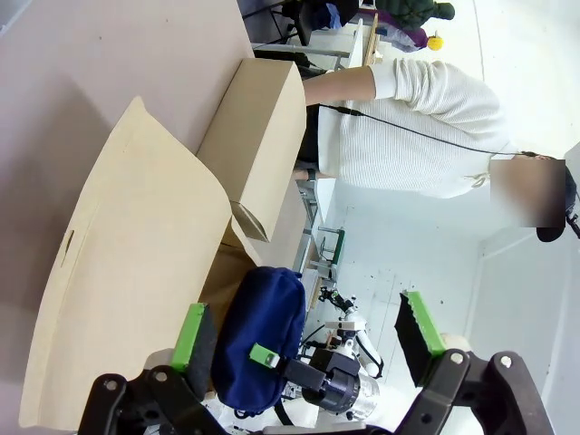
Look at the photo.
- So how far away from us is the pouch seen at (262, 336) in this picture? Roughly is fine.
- Roughly 43 cm from the viewpoint.
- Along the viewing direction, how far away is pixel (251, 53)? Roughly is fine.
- About 49 cm from the camera.
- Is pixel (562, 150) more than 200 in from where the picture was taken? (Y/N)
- N
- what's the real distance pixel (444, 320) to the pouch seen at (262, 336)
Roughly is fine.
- Roughly 347 cm.
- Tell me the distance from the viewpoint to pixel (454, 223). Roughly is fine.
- 350 cm.
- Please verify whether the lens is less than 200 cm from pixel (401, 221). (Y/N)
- N
